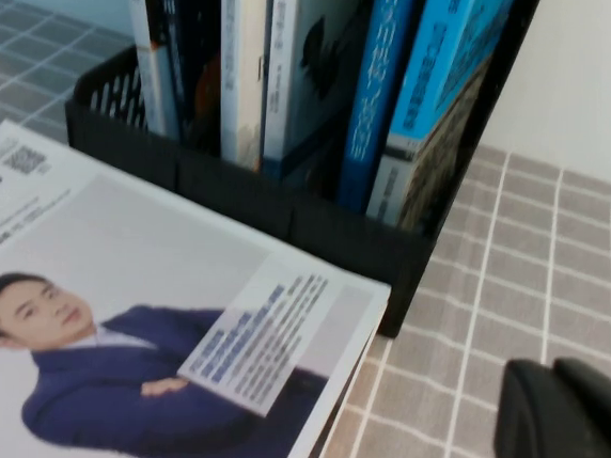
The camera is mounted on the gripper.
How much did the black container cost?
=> The photo can't show that
Checking: how far is the spot at pixel [292, 454] from my camera right now? No need to be exact. Tell me briefly.
=> Close to 300 mm.
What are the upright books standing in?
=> A black bin
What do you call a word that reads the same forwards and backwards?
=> A palindrome
Under 200 mm from the camera, the spot at pixel [260, 247]? True or false?
=> false
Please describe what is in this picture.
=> Several books stand in a black container on a surface with a grid pattern, next to a printed sheet or magazine showing a man in a dark blue suit.
